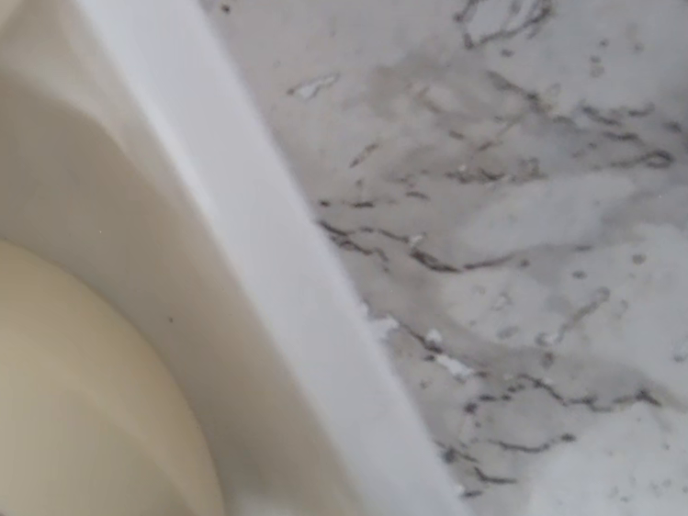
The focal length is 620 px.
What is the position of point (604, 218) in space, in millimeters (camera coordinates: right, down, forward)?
(42, -6, 125)

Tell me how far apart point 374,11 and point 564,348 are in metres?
0.066

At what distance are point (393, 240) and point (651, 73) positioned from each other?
0.048 meters

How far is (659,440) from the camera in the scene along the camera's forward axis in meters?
0.139

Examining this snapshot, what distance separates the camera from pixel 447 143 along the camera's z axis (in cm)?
11.2

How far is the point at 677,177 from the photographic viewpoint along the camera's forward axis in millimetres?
127

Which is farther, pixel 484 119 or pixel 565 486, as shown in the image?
pixel 565 486

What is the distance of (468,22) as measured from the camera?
0.357 ft

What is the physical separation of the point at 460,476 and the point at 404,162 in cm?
5.7

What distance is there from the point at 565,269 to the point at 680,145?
0.026m

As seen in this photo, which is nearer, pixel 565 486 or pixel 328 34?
pixel 328 34

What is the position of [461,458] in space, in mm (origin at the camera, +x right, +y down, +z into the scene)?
(20, 35, 127)

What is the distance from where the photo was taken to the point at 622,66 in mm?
119

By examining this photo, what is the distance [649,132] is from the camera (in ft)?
0.405

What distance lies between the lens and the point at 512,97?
114 millimetres

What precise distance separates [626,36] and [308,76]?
5.2 centimetres

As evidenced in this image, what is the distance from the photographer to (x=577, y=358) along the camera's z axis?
5.10 inches

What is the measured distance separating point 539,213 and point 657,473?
0.056 m

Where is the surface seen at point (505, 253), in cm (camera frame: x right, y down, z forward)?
(2.6, -0.1, 12.0)

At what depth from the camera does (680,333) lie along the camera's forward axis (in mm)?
135
